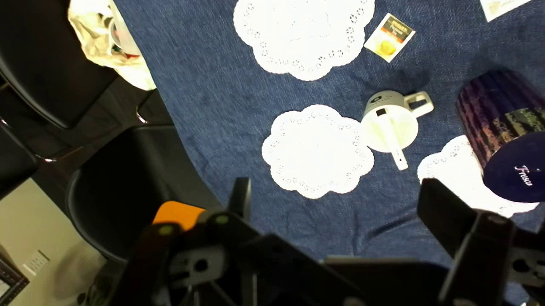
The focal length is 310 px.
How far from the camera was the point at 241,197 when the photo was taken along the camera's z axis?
0.440ft

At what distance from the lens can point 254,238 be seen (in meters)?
0.099

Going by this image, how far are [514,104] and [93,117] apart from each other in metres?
1.881

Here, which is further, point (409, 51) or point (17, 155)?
point (17, 155)

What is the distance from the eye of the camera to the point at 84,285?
2.286 meters

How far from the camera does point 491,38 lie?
50.6 cm

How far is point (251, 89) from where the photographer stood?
2.140ft

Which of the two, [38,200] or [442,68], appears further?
[38,200]

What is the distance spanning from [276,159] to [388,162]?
0.252 metres

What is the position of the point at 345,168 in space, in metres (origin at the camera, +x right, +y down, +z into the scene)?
(0.162, 0.035, 0.715)

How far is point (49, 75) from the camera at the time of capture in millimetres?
768

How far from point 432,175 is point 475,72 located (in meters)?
0.234

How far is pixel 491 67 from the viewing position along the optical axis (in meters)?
0.532

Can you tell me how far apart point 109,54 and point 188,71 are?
1.143 ft

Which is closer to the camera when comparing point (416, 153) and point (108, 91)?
point (416, 153)

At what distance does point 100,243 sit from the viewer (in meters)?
1.069

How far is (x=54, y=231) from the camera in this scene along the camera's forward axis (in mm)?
2209

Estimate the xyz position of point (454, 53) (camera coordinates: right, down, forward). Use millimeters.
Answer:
(305, -171, 532)

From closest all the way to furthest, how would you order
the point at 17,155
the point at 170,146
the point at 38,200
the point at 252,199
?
the point at 252,199
the point at 170,146
the point at 17,155
the point at 38,200

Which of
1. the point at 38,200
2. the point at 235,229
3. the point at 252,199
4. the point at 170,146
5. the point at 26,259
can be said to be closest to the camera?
the point at 235,229

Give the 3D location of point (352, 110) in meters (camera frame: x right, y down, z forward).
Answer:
(0.156, -0.088, 0.631)

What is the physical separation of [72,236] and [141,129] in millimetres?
1728

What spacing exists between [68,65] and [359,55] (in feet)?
2.389
